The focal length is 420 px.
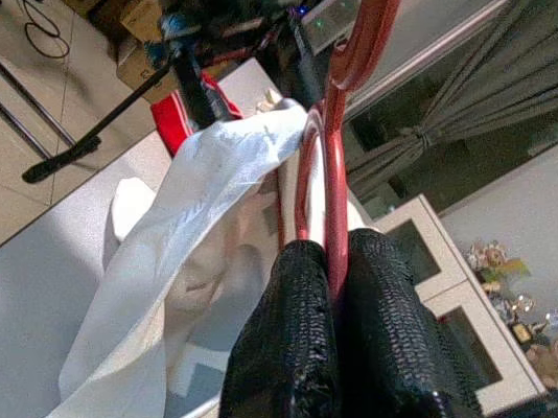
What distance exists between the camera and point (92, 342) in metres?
0.209

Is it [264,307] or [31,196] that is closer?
[264,307]

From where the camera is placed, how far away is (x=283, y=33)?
207 millimetres

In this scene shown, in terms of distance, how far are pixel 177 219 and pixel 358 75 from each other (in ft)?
0.414

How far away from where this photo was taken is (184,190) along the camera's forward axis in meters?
0.181

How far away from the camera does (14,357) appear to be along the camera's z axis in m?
0.229

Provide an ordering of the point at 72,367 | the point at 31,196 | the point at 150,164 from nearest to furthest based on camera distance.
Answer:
1. the point at 72,367
2. the point at 150,164
3. the point at 31,196

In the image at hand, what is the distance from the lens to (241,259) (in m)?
0.191

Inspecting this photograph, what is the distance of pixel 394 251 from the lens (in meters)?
0.081

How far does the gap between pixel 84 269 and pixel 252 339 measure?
272mm

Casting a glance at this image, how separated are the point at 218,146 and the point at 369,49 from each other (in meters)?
0.105

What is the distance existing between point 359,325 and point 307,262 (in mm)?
15

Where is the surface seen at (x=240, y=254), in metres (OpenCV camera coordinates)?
(-0.017, 0.020, 0.190)

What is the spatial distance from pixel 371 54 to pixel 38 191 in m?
1.330

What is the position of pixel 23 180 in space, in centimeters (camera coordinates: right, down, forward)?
(-70.2, -7.9, 118.7)

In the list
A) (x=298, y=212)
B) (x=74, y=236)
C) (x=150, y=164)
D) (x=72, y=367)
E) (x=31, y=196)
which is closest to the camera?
(x=298, y=212)

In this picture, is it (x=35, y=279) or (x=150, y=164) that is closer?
(x=35, y=279)

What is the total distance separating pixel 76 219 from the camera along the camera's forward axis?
1.061 feet

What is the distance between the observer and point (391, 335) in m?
0.060

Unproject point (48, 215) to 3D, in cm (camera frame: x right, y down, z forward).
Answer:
(-16.3, 0.5, 30.5)

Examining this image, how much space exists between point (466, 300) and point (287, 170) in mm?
1271

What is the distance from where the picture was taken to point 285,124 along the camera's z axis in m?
0.151

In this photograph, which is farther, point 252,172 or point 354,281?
point 252,172
